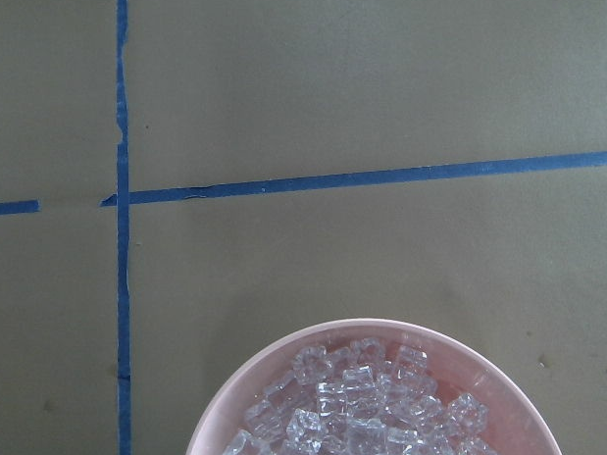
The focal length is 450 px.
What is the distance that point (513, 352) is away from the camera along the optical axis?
1.065 feet

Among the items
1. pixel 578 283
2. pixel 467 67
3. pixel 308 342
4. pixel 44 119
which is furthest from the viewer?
pixel 44 119

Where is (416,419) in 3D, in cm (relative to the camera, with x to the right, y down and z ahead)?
(7.1, 12.0, 28.4)

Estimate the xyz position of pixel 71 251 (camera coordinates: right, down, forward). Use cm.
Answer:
(-18.8, 1.9, 36.5)

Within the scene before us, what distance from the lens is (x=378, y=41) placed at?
1.182ft

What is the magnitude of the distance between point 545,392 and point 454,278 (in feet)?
0.328

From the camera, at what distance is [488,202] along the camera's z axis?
33.9cm

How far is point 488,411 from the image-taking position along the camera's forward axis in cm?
27.3

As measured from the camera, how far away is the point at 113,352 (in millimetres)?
353

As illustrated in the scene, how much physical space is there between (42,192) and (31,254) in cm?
5.1

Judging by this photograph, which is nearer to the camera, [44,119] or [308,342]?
[308,342]

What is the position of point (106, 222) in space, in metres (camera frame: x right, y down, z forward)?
(-0.159, -0.004, 0.365)

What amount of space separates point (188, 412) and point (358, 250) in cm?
17.7

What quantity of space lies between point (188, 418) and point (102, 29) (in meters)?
0.326

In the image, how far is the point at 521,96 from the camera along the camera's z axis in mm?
345

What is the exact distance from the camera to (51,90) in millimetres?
383

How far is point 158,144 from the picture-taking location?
0.368 meters

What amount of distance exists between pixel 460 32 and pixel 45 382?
42.6cm

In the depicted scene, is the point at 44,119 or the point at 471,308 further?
the point at 44,119

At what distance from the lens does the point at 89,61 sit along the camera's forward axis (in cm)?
38.2

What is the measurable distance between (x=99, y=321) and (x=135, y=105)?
0.177m

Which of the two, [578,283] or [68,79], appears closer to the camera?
[578,283]

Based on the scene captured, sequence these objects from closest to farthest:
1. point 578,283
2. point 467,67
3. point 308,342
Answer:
point 308,342
point 578,283
point 467,67
